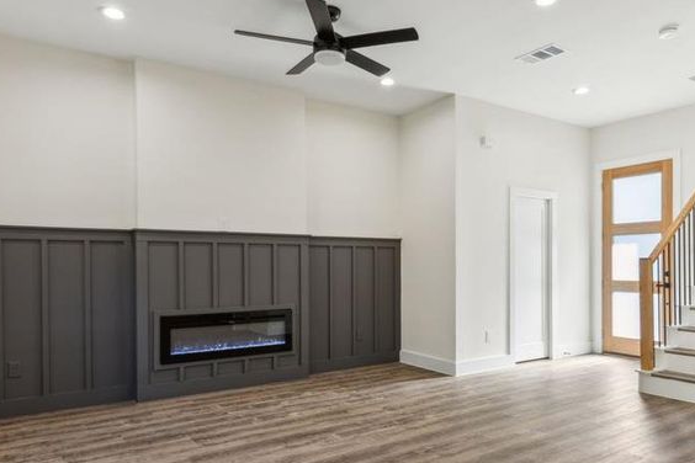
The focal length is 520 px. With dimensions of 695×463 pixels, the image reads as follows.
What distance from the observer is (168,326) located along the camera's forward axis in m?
5.22

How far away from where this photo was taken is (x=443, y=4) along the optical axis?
160 inches

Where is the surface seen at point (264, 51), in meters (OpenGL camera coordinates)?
(-0.73, 1.62, -4.96)

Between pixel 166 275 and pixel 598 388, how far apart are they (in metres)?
4.45

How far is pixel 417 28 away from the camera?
14.7ft

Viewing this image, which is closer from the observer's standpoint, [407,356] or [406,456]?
[406,456]

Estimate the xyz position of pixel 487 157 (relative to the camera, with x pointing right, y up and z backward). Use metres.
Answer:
(1.70, 0.89, -6.28)

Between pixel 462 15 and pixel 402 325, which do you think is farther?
pixel 402 325

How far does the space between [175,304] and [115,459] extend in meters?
1.99

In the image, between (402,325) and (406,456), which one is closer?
(406,456)

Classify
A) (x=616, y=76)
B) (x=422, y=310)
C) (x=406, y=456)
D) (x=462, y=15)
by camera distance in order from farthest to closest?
(x=422, y=310) → (x=616, y=76) → (x=462, y=15) → (x=406, y=456)

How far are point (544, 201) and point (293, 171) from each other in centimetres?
333

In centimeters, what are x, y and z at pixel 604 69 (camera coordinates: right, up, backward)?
(257, 160, -517)

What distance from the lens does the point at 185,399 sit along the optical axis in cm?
501

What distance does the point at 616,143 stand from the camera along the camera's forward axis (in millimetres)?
7022

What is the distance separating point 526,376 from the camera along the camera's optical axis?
224 inches

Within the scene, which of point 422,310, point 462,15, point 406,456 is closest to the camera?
point 406,456

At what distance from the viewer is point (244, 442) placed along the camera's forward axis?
3697mm

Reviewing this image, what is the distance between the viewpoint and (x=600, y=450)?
332 centimetres

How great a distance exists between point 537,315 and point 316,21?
4748 millimetres

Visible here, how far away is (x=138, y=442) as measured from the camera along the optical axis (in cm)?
378

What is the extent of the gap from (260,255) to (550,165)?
13.1 ft

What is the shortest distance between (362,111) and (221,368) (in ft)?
11.7
